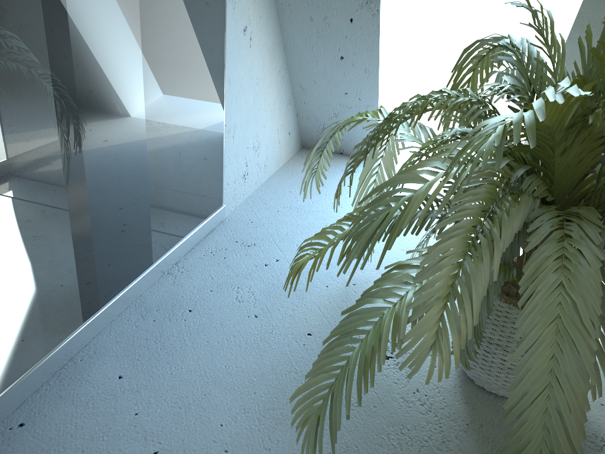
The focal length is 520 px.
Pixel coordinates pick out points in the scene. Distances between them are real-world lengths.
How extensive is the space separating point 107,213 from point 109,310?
0.27 m

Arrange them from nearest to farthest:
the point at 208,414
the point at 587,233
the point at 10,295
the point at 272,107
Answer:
the point at 587,233
the point at 10,295
the point at 208,414
the point at 272,107

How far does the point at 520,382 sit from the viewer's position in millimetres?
833

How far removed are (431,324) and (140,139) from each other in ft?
2.98

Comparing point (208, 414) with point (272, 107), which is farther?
point (272, 107)

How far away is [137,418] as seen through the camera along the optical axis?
44.4 inches

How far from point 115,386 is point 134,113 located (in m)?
0.66

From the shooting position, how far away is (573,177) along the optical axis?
104 cm

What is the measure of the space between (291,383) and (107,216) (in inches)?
24.0

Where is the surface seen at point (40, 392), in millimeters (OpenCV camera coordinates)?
(-584, 370, 1169)

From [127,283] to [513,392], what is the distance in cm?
103

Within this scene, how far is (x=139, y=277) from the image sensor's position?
1.50 meters

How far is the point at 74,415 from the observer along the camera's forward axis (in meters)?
1.12

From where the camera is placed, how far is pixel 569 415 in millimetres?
798

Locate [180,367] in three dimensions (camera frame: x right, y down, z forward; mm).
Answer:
(-297, 342, 1276)

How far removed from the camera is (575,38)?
5.98 ft

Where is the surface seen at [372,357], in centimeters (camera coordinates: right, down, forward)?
(11, 21, 84)

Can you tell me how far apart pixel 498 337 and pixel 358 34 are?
4.53 ft

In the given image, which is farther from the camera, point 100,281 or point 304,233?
point 304,233

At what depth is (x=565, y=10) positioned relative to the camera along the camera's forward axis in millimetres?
2000

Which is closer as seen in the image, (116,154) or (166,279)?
(116,154)

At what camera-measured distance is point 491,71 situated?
1.34 metres

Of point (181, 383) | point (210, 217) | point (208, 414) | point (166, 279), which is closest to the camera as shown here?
point (208, 414)
